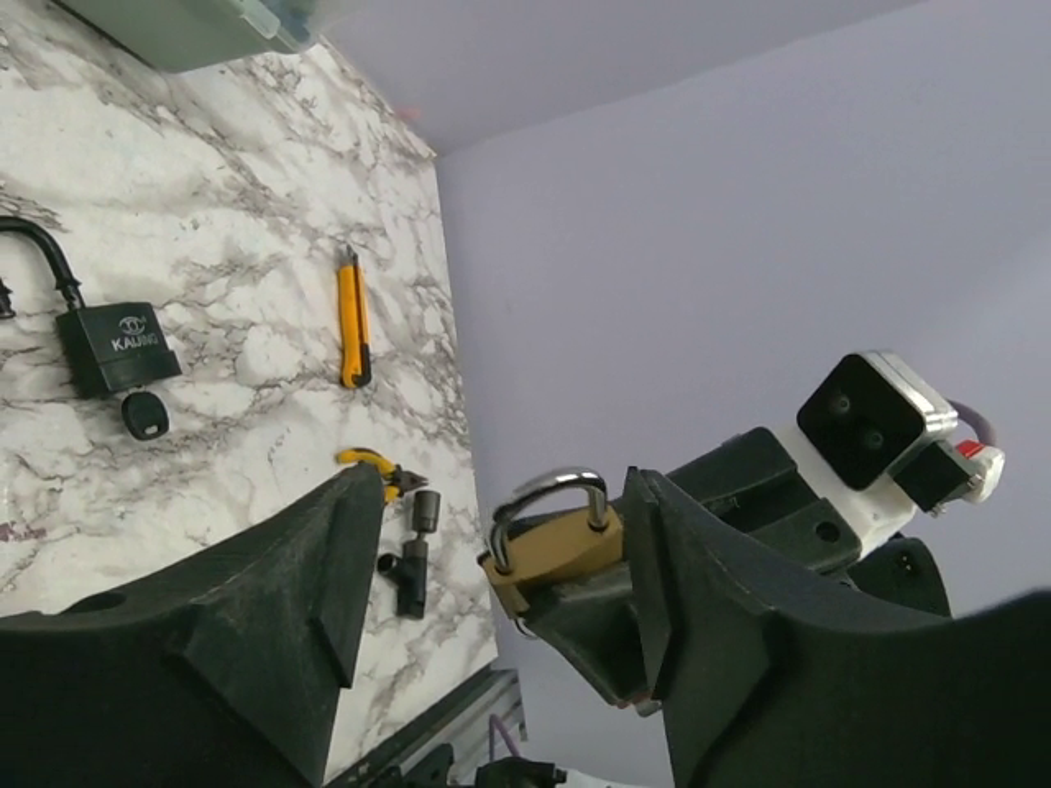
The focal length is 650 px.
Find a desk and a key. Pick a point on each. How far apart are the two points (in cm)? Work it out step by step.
Desk: pixel (215, 215), depth ≈ 48.2 cm
Key: pixel (145, 416), depth ≈ 36.9 cm
Offset in the image plane ≈ 14.9 cm
Depth offset = 48.2 − 36.9 = 11.3 cm
Total distance = √(offset in the image plane² + depth offset²) = √(14.9² + 11.3²) = 18.7 cm
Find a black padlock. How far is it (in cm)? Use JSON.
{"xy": [115, 348], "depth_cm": 35.0}
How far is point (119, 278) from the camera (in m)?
0.39
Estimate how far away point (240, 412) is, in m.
0.47
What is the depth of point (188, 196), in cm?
45.8
